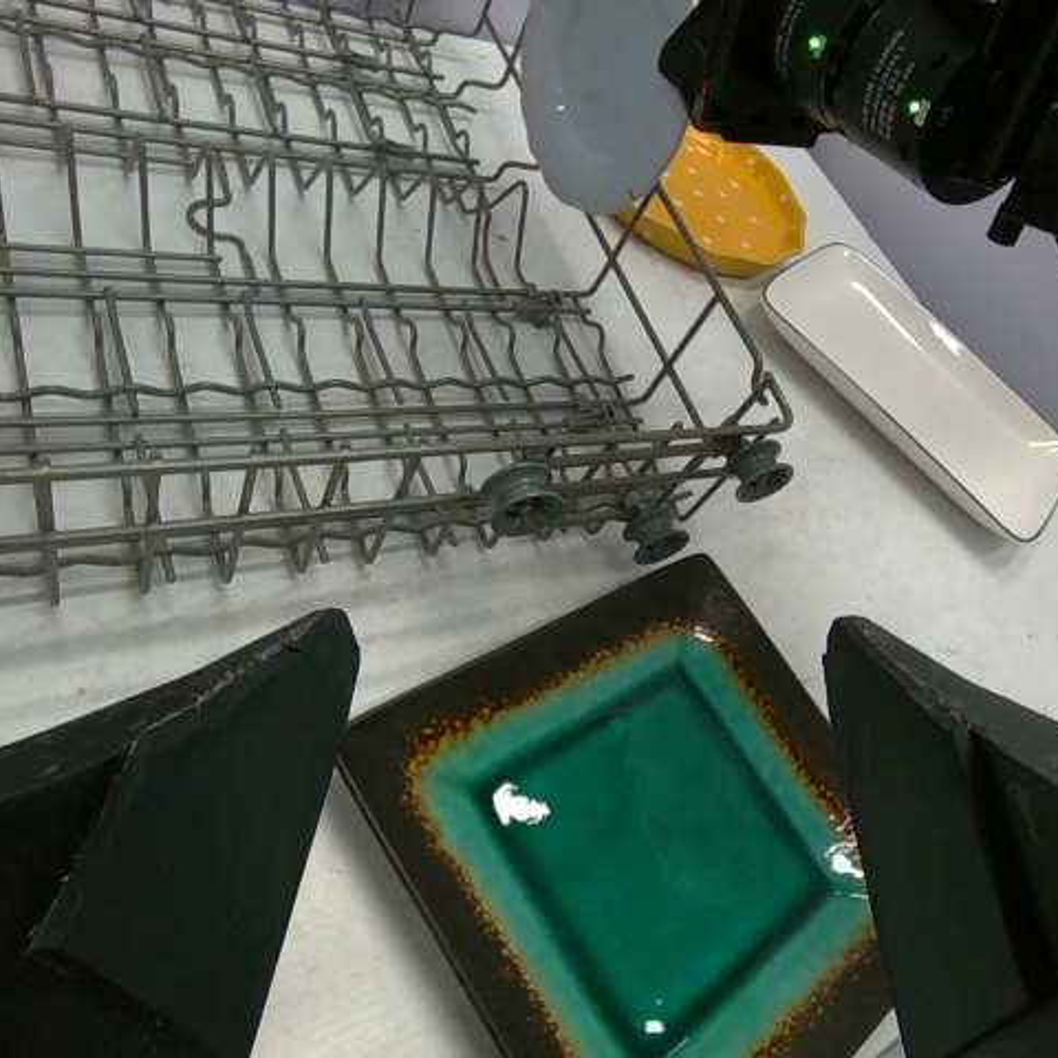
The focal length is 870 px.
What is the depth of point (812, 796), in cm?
40.0
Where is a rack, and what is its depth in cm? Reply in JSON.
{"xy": [263, 296], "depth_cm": 42.5}
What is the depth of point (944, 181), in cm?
28.4
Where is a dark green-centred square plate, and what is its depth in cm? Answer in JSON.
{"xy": [605, 810], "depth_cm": 35.4}
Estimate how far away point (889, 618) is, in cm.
51.0
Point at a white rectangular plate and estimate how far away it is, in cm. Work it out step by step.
Pixel: (840, 309)
Endpoints: (793, 265), (1050, 510)
Size in the image = √((1050 − 793)² + (510 − 265)²) = 355 px
Real size ≈ 26.5 cm
Depth = focal length × real size / size in the image = 870 × 26.5 / 355 = 64.9 cm
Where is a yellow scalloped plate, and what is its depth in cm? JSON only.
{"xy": [732, 197], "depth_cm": 67.9}
